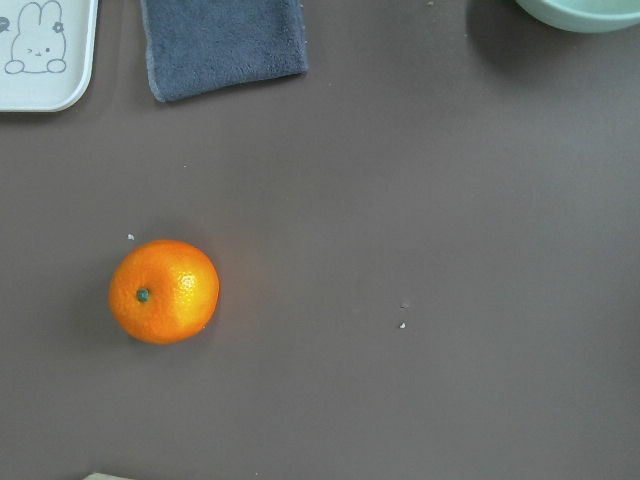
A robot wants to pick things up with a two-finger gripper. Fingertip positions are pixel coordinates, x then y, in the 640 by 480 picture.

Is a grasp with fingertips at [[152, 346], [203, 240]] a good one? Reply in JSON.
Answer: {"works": true}

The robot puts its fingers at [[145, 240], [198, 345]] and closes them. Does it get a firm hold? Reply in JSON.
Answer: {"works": true}

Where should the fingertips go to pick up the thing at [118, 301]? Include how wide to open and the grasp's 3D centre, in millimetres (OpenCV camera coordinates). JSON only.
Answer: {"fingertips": [[166, 229], [175, 354]], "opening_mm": 90, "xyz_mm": [-108, 38, 333]}

